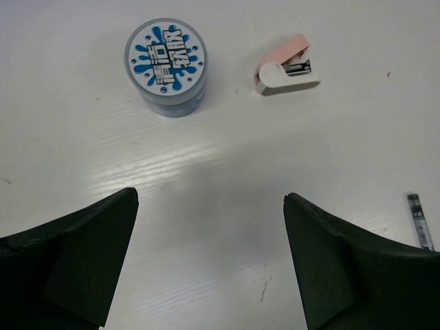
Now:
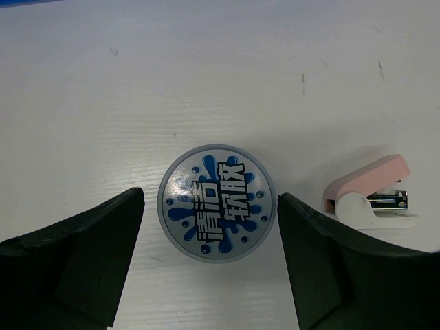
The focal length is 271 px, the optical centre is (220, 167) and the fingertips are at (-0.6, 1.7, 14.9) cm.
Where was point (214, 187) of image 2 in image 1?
[163, 47]
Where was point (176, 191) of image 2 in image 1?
[137, 53]
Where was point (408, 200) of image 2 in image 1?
[310, 64]
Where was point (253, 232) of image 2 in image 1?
[194, 73]
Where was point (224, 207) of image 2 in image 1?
[172, 60]
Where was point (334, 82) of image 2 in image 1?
out of view
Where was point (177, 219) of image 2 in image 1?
[141, 72]
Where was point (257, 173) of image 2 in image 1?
[191, 34]
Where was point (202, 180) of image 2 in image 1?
[153, 44]
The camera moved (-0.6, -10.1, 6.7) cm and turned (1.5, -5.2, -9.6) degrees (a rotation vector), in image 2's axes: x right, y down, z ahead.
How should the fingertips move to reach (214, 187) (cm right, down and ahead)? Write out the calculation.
In image 1: (163, 47)
Lens distortion: small
Corrected for the turn = (163, 47) rotated by (-1.5, 5.2, 9.6) degrees = (208, 51)
Shift in y = 51 - 187 = -136 px
Pixels from centre = 51 - 167 = -116 px
Depth = (focal length · move down - pixels from centre · move ahead) / shift = (271 · (-10.1) - (-116) · 6.7) / (-136) = (-2737.1 - (-777.2)) / (-136) = -1959.9 / (-136) = 14.4 cm
Right of the camera = (x - centre x) · depth / focal length = (214 - 220) · 14.4 / 271 = -0.3 cm
Down from the camera = (y - centre y) · depth / focal length = (187 - 167) · 14.4 / 271 = 1.1 cm
Offset = (right, down, depth) - fingertips = (-0.3, 1.1, 14.4) - (-0.6, 1.7, 14.9) = (0.3, -0.6, -0.5) cm
Between the fingers? yes
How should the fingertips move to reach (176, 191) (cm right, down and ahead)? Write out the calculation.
In image 1: (137, 53)
Lens distortion: small
Corrected for the turn = (137, 53) rotated by (-1.5, 5.2, 9.6) degrees = (183, 54)
Shift in y = 54 - 191 = -137 px
Pixels from centre = 54 - 167 = -113 px
Depth = (focal length · move down - pixels from centre · move ahead) / shift = (271 · (-10.1) - (-113) · 6.7) / (-137) = (-2737.1 - (-757.1)) / (-137) = -1980 / (-137) = 14.5 cm
Right of the camera = (x - centre x) · depth / focal length = (176 - 220) · 14.5 / 271 = -2.4 cm
Down from the camera = (y - centre y) · depth / focal length = (191 - 167) · 14.5 / 271 = 1.3 cm
Offset = (right, down, depth) - fingertips = (-2.4, 1.3, 14.5) - (-0.6, 1.7, 14.9) = (-1.8, -0.4, -0.4) cm
Between the fingers? yes
